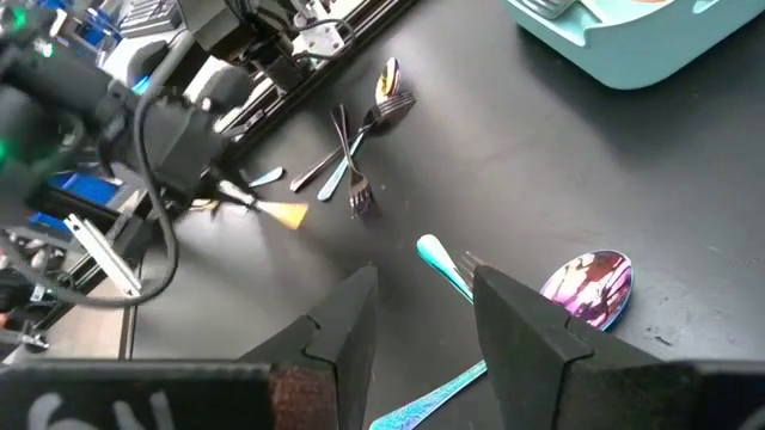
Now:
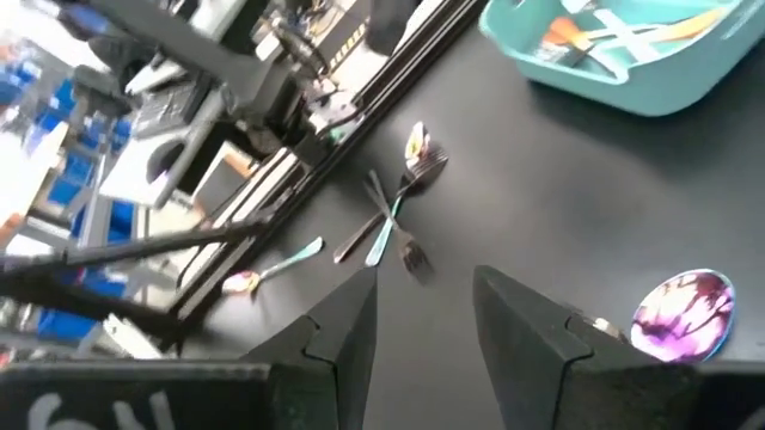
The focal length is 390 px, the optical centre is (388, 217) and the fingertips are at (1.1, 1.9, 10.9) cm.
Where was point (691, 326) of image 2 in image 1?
[583, 307]
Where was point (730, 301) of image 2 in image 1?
[625, 285]
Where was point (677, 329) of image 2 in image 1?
[571, 307]
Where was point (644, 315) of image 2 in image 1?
[546, 291]
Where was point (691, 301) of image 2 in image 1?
[582, 284]
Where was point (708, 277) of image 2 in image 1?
[603, 262]
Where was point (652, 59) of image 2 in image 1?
[614, 22]
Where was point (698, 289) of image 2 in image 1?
[589, 273]
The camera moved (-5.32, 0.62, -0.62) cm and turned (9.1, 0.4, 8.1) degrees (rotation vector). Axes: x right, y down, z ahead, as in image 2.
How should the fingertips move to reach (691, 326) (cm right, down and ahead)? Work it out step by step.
Same point in image 1: (583, 307)
Lens distortion: small
Without the rotation = (583, 307) rotated by (-9.1, -0.4, -8.1) degrees = (604, 344)
Shift in x = 604 - 691 = -87 px
Pixels from centre = 604 - 388 = 216 px
Depth = (focal length * move right - pixels from centre * move ahead) / shift = (390 * (-5.32) - 216 * (-0.62)) / (-87) = (-2074.8 - (-133.92)) / (-87) = -1940.88 / (-87) = 22.3 cm
Right of the camera ~ 17.5 cm
Down from the camera ~ 6.3 cm
Offset = (right, down, depth) - fingertips = (17.5, 6.3, 22.3) - (1.1, 1.9, 10.9) = (16.4, 4.4, 11.4) cm
Between the fingers? no
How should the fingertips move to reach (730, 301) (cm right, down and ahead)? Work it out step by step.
Same point in image 1: (625, 285)
Lens distortion: small
Without the rotation = (625, 285) rotated by (-9.1, -0.4, -8.1) degrees = (641, 315)
Shift in x = 641 - 730 = -89 px
Pixels from centre = 641 - 388 = 253 px
Depth = (focal length * move right - pixels from centre * move ahead) / shift = (390 * (-5.32) - 253 * (-0.62)) / (-89) = (-2074.8 - (-156.86)) / (-89) = -1917.94 / (-89) = 21.5 cm
Right of the camera ~ 19.1 cm
Down from the camera ~ 4.7 cm
Offset = (right, down, depth) - fingertips = (19.1, 4.7, 21.5) - (1.1, 1.9, 10.9) = (18.0, 2.8, 10.6) cm
Between the fingers? no
